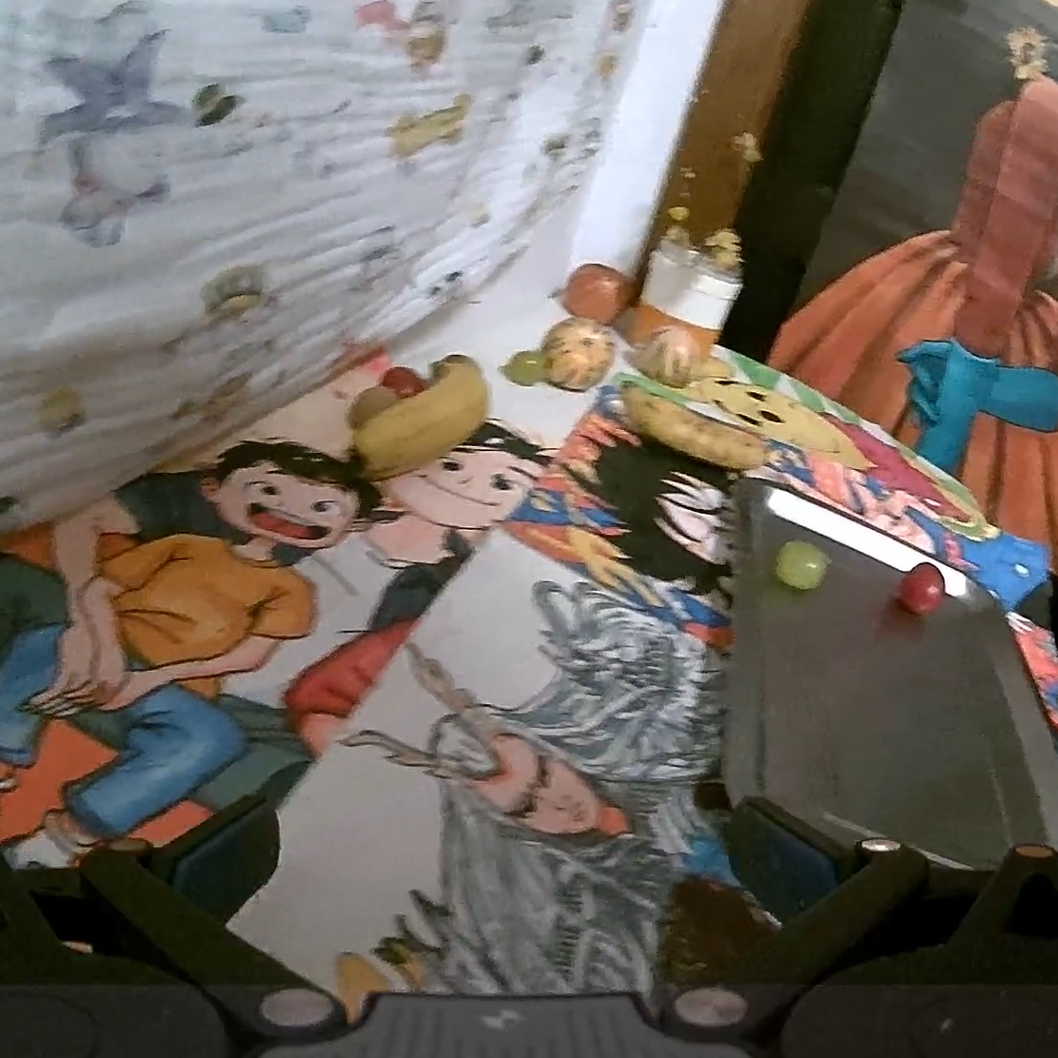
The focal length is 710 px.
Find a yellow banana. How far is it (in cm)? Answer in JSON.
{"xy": [425, 425], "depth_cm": 31.4}
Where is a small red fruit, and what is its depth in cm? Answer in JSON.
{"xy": [922, 588], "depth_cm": 35.9}
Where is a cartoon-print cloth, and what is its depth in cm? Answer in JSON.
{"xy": [49, 232], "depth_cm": 13.9}
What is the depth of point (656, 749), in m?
0.230
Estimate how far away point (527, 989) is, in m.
0.151
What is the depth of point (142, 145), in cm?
14.8
